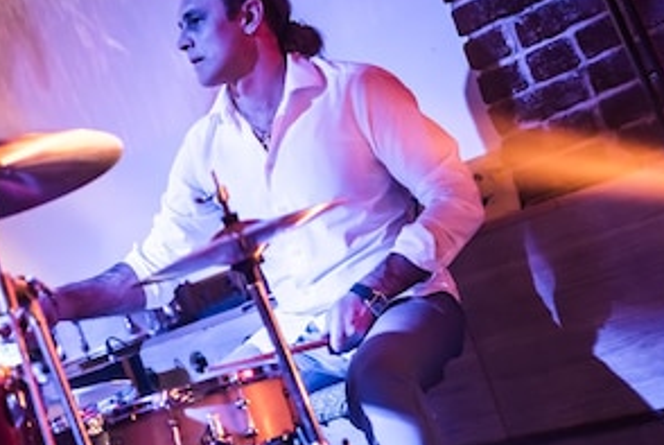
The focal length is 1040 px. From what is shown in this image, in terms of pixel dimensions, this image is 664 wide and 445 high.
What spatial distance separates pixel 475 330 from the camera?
283 cm

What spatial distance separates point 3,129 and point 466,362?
231 centimetres

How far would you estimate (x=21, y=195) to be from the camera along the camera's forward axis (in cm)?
210

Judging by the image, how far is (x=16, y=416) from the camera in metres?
2.01

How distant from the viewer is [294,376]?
1.85m

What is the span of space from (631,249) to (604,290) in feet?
0.41

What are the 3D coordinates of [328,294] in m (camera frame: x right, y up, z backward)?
(-0.01, -0.18, -2.59)

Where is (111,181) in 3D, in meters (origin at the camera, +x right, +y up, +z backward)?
(-0.84, 0.15, -3.95)

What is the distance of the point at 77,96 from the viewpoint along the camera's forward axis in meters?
3.98

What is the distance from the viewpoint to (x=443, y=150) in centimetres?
248

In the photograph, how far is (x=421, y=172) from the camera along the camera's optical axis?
2.46 metres

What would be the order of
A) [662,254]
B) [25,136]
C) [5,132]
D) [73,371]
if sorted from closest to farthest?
[25,136], [662,254], [73,371], [5,132]

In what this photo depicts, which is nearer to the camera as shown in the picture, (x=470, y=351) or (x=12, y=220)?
(x=470, y=351)

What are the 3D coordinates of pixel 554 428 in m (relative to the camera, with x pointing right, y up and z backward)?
(0.58, -0.54, -2.74)

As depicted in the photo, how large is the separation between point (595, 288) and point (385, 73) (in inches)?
29.6

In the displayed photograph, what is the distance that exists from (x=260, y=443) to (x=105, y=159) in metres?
0.67

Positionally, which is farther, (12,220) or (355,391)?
(12,220)

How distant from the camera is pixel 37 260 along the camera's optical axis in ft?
13.9

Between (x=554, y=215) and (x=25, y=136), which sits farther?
(x=554, y=215)

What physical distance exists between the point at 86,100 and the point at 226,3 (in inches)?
55.4

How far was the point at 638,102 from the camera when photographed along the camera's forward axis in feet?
8.56

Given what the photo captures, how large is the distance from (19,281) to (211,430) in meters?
0.53

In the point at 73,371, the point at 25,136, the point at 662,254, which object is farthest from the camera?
the point at 73,371
